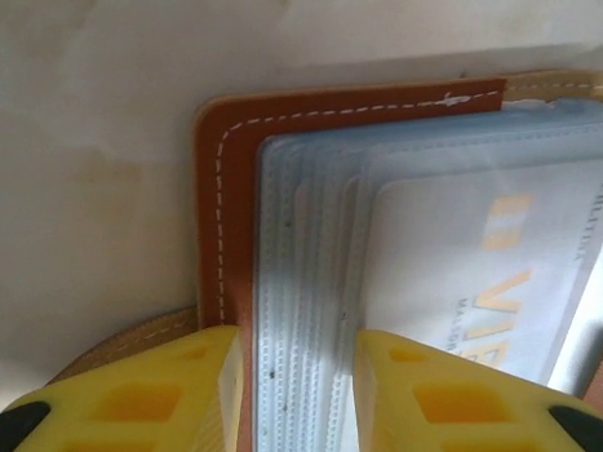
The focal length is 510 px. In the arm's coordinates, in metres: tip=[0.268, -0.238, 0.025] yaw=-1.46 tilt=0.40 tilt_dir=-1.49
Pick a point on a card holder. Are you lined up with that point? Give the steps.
Card holder: pixel (224, 189)
Spot straight below the gripper: (298, 350)
Error right in the image ≈ -0.010 m
Error up in the image ≈ 0.033 m
Image right, in the arm's axes = (cos(yaw), sin(yaw)) = (cos(-1.46), sin(-1.46)) = (0.111, -0.994)
Image up, in the arm's axes = (-sin(yaw), cos(yaw)) = (0.994, 0.111)
Move = error right × image right + error up × image up = -0.010 × (0.111, -0.994) + 0.033 × (0.994, 0.111) = (0.032, 0.014) m
Goal = tip + move = (0.268, -0.238) + (0.032, 0.014) = (0.300, -0.224) m
Distance to move = √(0.032² + 0.014²) = 0.035 m
Lined up (within 0.02 m)? 0.035 ≥ 0.02, so no
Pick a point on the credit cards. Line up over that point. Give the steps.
Credit cards: pixel (484, 266)
Spot straight below the gripper: (298, 350)
Error right in the image ≈ 0.035 m
Error up in the image ≈ 0.014 m
Image right, in the arm's axes = (cos(yaw), sin(yaw)) = (cos(-1.46), sin(-1.46)) = (0.111, -0.994)
Image up, in the arm's axes = (-sin(yaw), cos(yaw)) = (0.994, 0.111)
Move = error right × image right + error up × image up = 0.035 × (0.111, -0.994) + 0.014 × (0.994, 0.111) = (0.018, -0.033) m
Goal = tip + move = (0.268, -0.238) + (0.018, -0.033) = (0.286, -0.271) m
Distance to move = √(0.018² + (-0.033)²) = 0.038 m
Lined up before moving (within 0.02 m)? 0.038 ≥ 0.02, so no
